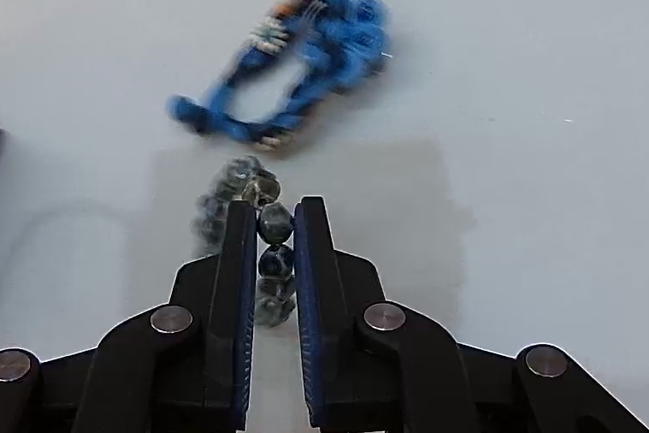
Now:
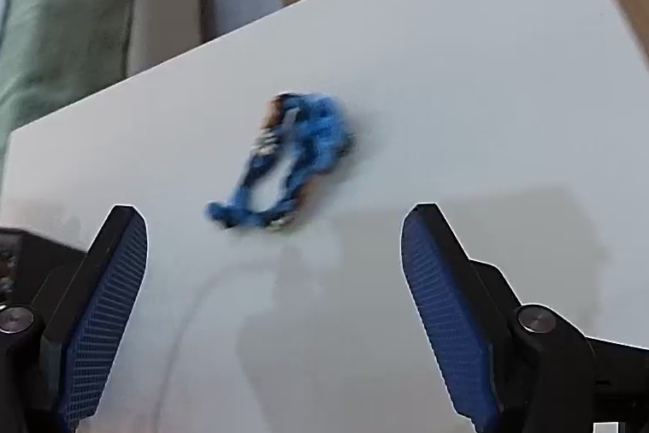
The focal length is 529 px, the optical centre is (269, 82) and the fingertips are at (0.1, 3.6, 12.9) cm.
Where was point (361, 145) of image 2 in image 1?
[397, 69]
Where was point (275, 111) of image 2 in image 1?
out of view
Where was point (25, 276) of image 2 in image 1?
out of view
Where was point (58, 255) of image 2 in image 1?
out of view
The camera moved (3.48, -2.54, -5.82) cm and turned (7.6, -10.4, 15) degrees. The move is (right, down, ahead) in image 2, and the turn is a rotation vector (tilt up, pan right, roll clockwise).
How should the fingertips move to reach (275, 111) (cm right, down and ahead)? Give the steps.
Match in image 1: out of view, so can't triangulate
Estimated depth ~ 26.3 cm
Right of the camera = (x - centre x) * depth / focal length = (275 - 269) * 26.3 / 529 = 0.3 cm
Down from the camera = (y - centre y) * depth / focal length = (111 - 82) * 26.3 / 529 = 1.4 cm
Offset = (right, down, depth) - fingertips = (0.3, 1.4, 26.3) - (0.1, 3.6, 12.9) = (0.2, -2.2, 13.4) cm
If I closed now, would that point be between the fingertips? no
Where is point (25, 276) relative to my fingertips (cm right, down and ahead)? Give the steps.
Match in image 1: out of view, so can't triangulate
Estimated depth ~ 25.8 cm
Right of the camera ~ -13.6 cm
Down from the camera ~ 10.8 cm
Offset = (right, down, depth) - fingertips = (-13.6, 10.8, 25.8) - (0.1, 3.6, 12.9) = (-13.7, 7.2, 12.9) cm
If I closed now, would that point be between the fingertips? no
